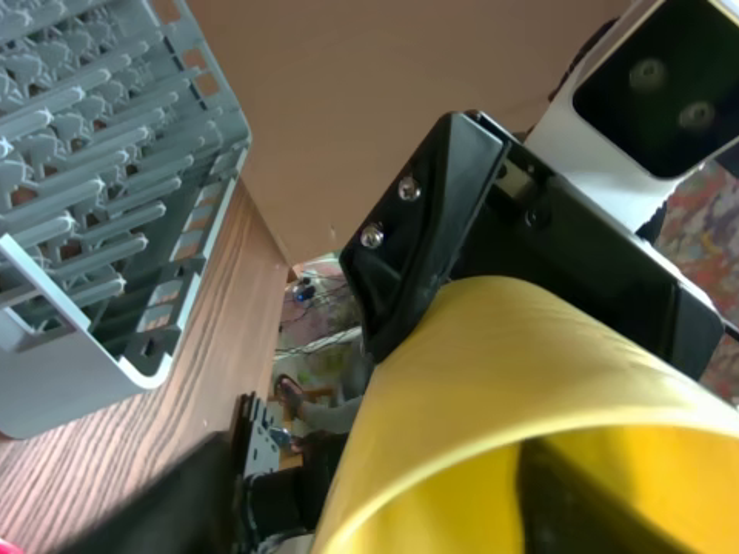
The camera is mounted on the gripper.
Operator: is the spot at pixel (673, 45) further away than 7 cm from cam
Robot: Yes
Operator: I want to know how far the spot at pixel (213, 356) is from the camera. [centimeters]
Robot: ~60.9 cm
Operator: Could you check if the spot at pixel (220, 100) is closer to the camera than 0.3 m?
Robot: No
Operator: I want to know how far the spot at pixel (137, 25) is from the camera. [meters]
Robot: ~0.592 m
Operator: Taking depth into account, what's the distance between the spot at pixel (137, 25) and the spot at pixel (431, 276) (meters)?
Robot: ~0.632 m
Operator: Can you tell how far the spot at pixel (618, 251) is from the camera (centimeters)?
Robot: ~15.7 cm
